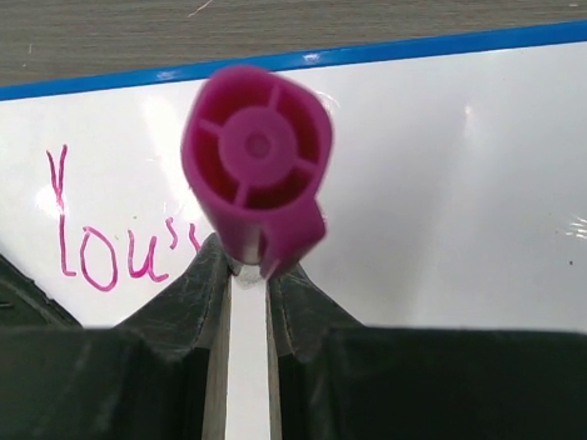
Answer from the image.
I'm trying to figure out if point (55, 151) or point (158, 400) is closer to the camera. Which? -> Point (158, 400) is closer.
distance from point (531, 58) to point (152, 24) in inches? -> Approximately 13 inches.
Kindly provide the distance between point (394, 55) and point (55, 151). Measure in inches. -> Straight line: 6 inches.
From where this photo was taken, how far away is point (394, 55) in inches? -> I'd say 6 inches.
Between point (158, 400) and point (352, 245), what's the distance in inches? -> Estimated: 5 inches.
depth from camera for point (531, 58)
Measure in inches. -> Around 6 inches.
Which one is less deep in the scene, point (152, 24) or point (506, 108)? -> Pretty sure it's point (506, 108).
